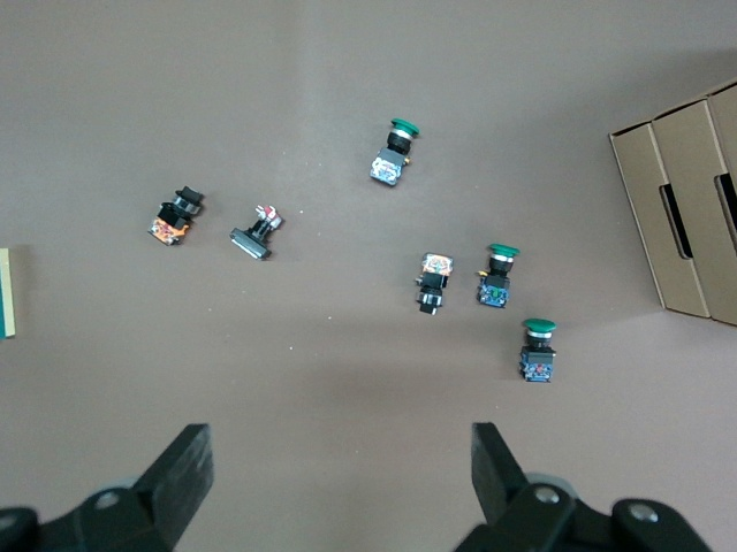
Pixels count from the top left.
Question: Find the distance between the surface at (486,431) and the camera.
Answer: 14.0 cm.

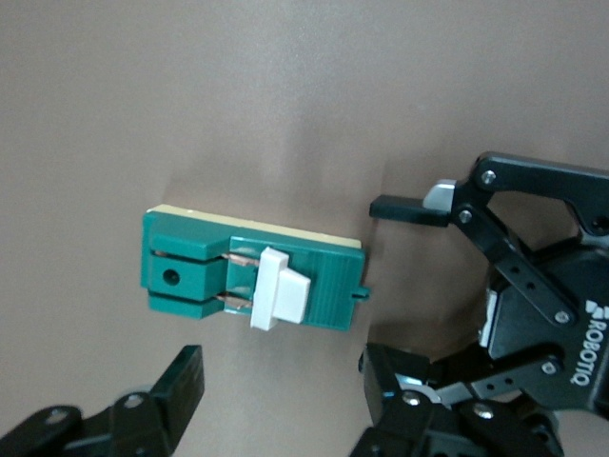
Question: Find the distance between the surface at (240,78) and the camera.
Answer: 19.0 cm.

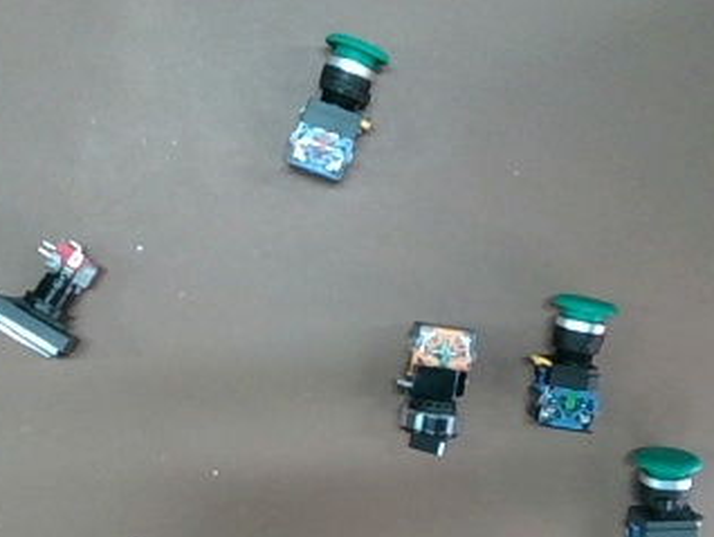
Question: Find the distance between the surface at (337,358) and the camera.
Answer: 52.5 cm.

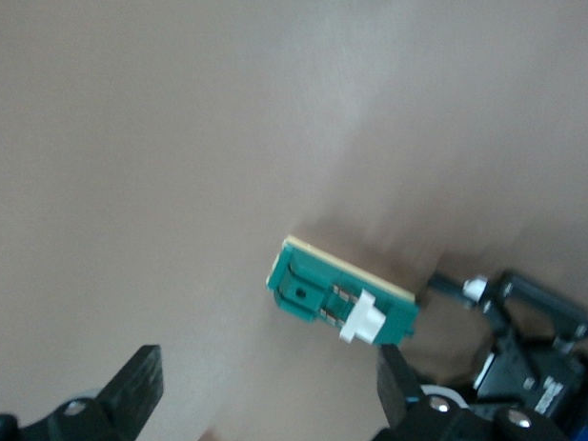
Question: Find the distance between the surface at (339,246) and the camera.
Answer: 31.0 cm.

